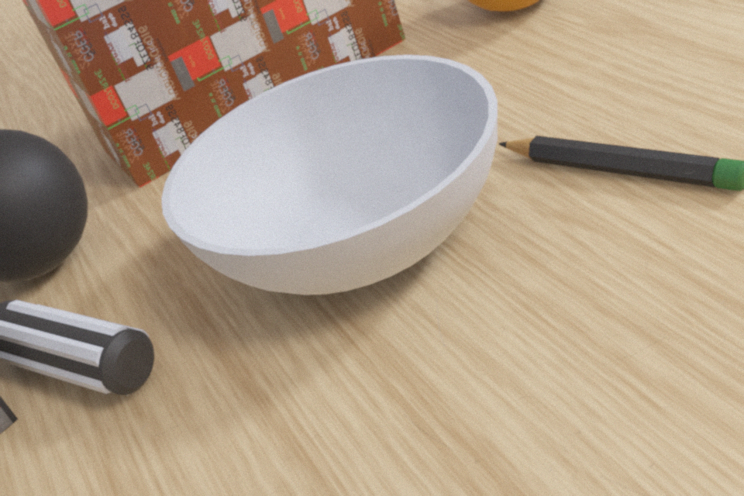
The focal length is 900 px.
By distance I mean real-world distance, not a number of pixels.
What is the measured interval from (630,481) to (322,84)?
0.217 metres

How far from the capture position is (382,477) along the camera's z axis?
260 mm

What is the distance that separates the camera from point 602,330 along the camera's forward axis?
28.0cm

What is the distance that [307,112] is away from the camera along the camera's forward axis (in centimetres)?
38.6

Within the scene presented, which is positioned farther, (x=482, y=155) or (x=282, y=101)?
(x=282, y=101)

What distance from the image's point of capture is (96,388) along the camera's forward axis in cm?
31.2

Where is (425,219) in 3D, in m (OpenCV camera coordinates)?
(0.017, -0.009, 0.288)

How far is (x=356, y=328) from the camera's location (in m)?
0.314

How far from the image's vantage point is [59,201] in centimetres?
37.6

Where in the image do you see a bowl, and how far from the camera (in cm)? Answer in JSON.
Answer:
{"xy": [336, 174], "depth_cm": 38.4}

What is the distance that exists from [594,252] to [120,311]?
0.188m

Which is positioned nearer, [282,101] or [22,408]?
[22,408]

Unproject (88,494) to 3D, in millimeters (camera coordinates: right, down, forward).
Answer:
(-91, 79, 289)

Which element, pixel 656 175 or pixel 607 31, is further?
pixel 607 31

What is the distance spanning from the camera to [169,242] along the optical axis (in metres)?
0.396

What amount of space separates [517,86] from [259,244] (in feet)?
0.476

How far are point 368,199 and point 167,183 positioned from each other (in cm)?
8.1

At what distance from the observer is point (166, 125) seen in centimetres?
43.8
